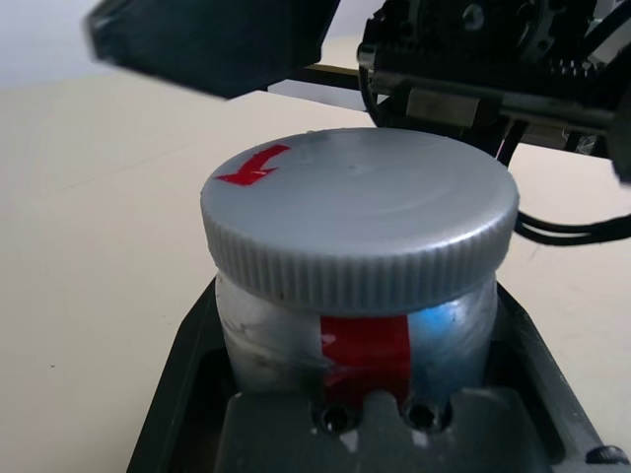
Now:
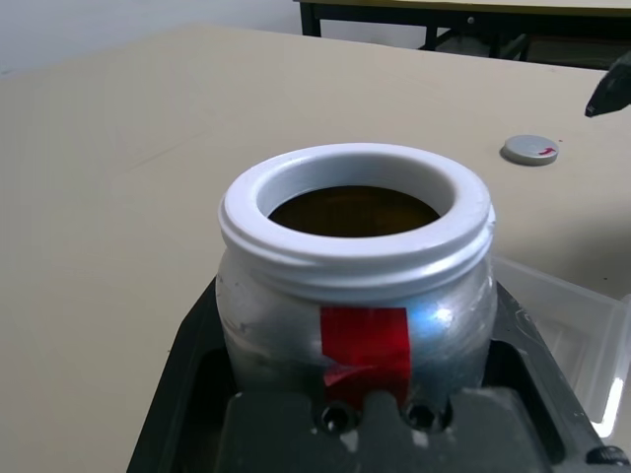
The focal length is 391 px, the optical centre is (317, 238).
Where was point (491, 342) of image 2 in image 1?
on the gripper
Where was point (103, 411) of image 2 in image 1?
out of view
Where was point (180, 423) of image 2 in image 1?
on the gripper
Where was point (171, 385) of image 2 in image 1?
on the gripper
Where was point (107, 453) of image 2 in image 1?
out of view
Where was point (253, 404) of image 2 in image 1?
on the gripper
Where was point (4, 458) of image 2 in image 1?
out of view
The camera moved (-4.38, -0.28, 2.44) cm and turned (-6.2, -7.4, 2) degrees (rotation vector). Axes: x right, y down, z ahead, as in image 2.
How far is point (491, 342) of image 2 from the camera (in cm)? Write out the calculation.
Match in image 1: it moves with the camera, so can't triangulate
Depth: about 8.0 cm
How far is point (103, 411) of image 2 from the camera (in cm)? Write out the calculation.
Match in image 1: out of view, so can't triangulate
Depth: about 19.8 cm
